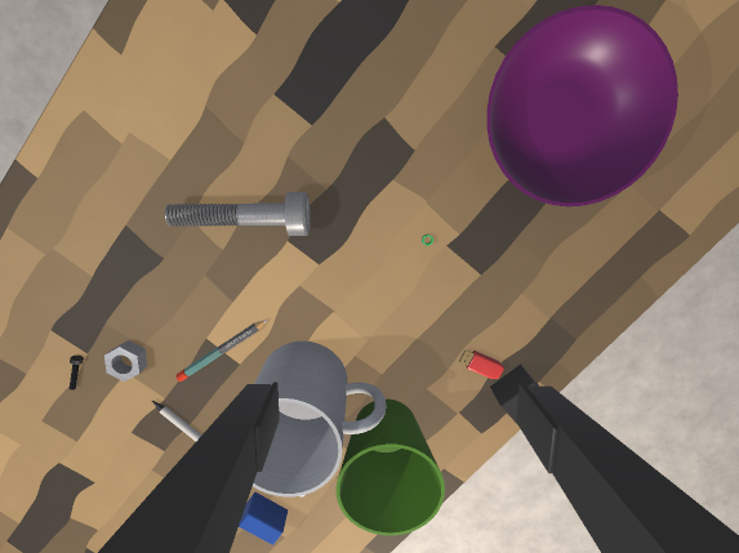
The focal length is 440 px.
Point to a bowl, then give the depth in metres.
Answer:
(582, 106), 0.381 metres

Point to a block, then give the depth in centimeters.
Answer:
(510,389), 42.4 centimeters

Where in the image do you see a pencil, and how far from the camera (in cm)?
(219, 351), 43.1 cm

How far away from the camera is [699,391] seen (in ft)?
3.94

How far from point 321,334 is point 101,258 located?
22.0cm

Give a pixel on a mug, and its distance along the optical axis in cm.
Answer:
[303, 429], 43.7 cm

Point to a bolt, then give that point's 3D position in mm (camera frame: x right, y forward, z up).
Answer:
(245, 214), at (-106, 378, 53)

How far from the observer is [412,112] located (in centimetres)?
38.5

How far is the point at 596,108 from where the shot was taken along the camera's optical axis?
1.253ft

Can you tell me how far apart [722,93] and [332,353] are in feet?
1.35

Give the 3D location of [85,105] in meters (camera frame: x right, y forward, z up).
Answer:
(-0.245, 0.381, 0.148)

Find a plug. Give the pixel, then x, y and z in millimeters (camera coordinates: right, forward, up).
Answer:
(481, 364), at (109, 434, -85)

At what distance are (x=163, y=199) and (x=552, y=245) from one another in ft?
1.18

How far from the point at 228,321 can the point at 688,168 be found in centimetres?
44.3

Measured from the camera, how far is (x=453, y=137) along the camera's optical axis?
1.282ft

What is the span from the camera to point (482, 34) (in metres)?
0.37

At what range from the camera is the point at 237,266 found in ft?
1.37

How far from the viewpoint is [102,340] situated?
43.6cm

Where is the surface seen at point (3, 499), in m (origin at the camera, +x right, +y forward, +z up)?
(-0.407, 0.483, -0.248)

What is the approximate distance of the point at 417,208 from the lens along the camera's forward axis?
40.6 cm
